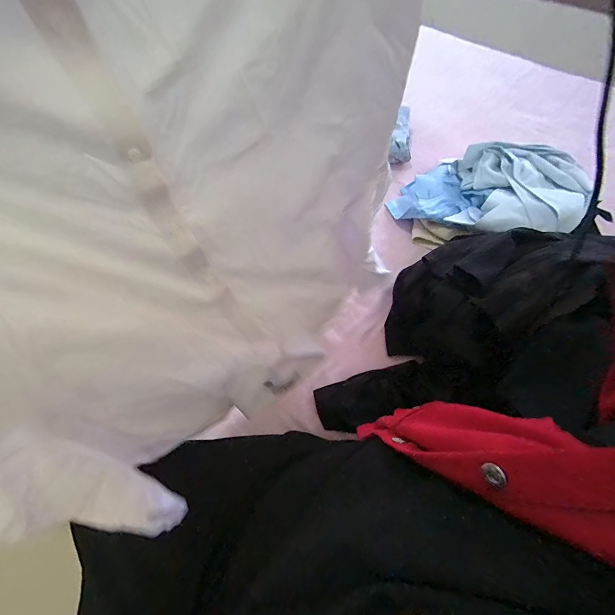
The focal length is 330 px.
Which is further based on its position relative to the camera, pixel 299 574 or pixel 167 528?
pixel 299 574

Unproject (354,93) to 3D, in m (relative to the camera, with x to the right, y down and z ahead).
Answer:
(0.047, -0.216, 0.336)

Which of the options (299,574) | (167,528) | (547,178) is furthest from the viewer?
(547,178)

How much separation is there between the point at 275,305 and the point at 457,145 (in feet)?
3.681

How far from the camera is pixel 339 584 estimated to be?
0.453 meters

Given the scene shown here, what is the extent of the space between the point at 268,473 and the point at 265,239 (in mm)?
366

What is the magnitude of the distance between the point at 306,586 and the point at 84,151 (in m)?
0.565

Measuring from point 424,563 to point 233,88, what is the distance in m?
0.590

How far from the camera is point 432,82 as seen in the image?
48.97 inches

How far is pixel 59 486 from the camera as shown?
0.309m

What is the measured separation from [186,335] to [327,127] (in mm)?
294

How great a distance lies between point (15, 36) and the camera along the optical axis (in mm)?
184

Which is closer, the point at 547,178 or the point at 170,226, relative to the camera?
the point at 170,226

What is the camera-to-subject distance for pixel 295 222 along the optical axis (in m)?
0.433

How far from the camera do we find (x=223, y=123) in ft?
1.006

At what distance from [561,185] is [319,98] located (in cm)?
67.0

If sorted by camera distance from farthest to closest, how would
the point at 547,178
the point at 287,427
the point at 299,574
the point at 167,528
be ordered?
the point at 547,178 > the point at 287,427 > the point at 299,574 > the point at 167,528

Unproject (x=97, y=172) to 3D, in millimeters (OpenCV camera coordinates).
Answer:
(-169, -109, 269)

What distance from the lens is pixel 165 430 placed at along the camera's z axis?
16.95 inches

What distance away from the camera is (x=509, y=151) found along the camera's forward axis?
2.387ft

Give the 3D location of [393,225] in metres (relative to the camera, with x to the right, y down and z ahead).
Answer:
(0.206, -0.196, 0.801)

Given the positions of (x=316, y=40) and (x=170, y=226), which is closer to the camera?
(x=316, y=40)

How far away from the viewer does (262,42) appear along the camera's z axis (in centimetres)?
26.0
